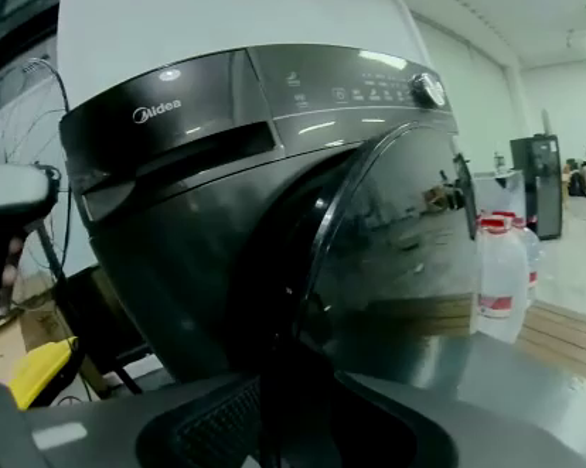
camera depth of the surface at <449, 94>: 171.7 cm
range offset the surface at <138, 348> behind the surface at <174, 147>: 85.0 cm
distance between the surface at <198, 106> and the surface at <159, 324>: 20.4 cm
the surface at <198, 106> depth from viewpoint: 18.0 cm
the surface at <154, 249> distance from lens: 16.9 cm
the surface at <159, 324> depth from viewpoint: 16.8 cm
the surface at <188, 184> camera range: 18.1 cm
